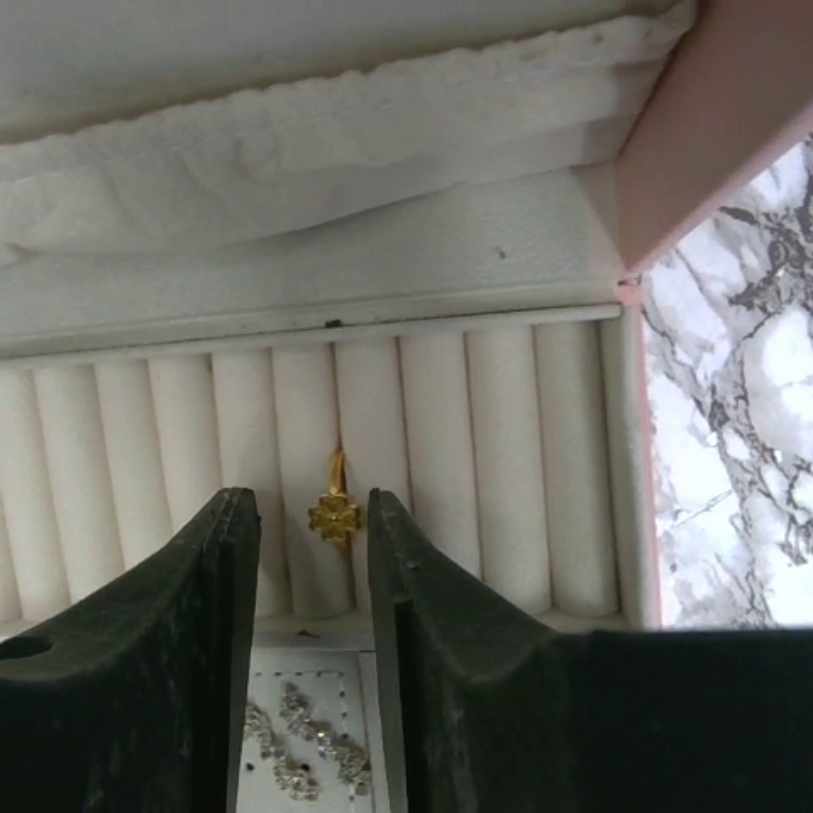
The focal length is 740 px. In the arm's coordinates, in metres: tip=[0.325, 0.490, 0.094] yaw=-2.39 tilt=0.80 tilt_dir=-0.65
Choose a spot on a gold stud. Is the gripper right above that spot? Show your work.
Gold stud: pixel (334, 517)
Where the gripper would land: (313, 500)
Error right in the picture ≈ 0.004 m
Error up in the picture ≈ -0.003 m
Picture right, in the arm's axes = (cos(yaw), sin(yaw)) = (cos(-2.39), sin(-2.39)) = (-0.731, -0.683)
Picture up, in the arm's axes = (-sin(yaw), cos(yaw)) = (0.683, -0.731)
Move = error right × picture right + error up × picture up = 0.004 × (-0.731, -0.683) + (-0.003) × (0.683, -0.731) = (-0.005, -0.001) m
Target = tip + move = (0.325, 0.490) + (-0.005, -0.001) = (0.320, 0.489) m
Distance to move = √((-0.005)² + (-0.001)²) = 0.005 m
Lined up (within 0.02 m)? 0.005 < 0.02, so yes
